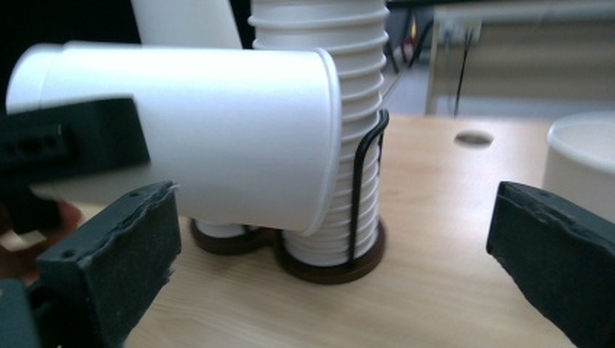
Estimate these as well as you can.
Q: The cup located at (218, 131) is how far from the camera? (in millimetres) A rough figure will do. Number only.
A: 109
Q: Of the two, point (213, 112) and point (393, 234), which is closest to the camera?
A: point (213, 112)
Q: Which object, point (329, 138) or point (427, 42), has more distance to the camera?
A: point (427, 42)
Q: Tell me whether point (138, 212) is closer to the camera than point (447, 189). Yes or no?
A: yes
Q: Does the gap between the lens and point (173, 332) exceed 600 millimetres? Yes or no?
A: no
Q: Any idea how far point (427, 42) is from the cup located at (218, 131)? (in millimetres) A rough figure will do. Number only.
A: 3775
